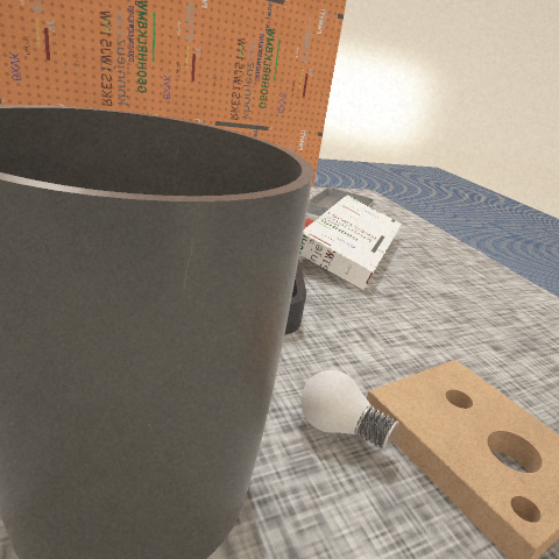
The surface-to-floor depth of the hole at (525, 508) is 1cm.
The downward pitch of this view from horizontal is 26°.
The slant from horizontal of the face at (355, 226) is 14°.
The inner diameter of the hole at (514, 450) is 3cm.
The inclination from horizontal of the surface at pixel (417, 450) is 90°.
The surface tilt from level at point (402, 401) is 0°.
